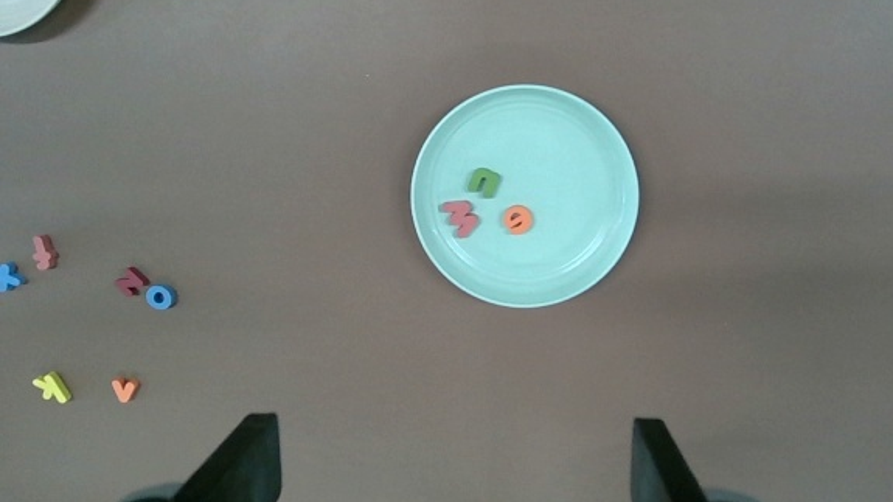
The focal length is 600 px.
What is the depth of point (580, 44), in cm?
51.7
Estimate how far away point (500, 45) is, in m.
0.521
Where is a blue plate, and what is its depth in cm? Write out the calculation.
Position in the image: (561, 159)
Endpoints: (410, 196), (637, 196)
Size in pixels = 637 - 410 = 227 px
Actual size: about 19.8 cm
Distance from the camera = focal length * actual size / size in pixels = 600 * 19.8 / 227 = 52.3 cm
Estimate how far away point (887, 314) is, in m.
0.556
